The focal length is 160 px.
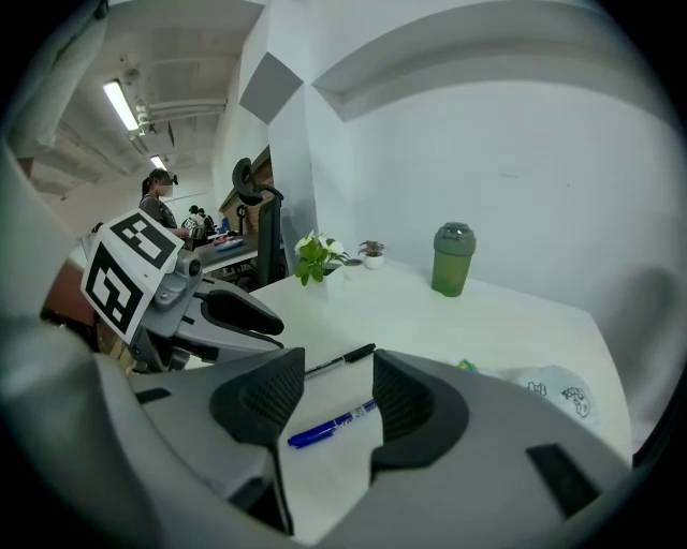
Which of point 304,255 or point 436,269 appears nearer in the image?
point 304,255

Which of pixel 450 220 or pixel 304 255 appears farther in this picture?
pixel 450 220

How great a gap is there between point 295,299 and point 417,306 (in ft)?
0.875

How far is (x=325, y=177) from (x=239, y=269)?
7.387 feet

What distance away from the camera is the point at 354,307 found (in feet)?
1.068

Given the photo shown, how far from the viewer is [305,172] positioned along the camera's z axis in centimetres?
56.8

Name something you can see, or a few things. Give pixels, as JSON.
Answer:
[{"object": "blue pen", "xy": [334, 424]}, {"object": "pouch", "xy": [553, 391]}]

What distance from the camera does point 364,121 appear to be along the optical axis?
499mm

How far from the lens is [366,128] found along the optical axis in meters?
0.507

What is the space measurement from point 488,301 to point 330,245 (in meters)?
0.364

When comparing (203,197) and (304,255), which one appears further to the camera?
(203,197)

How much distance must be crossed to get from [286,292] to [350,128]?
69.4 centimetres

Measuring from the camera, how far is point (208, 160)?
127.63 inches

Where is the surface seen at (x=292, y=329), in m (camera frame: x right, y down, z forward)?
(-0.091, 0.108, 0.275)

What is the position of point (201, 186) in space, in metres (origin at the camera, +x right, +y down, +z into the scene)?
(-3.996, -2.375, 3.395)

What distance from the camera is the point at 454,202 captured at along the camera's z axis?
1.347 feet

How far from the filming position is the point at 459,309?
0.908 feet

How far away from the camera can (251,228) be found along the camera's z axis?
2.090 m
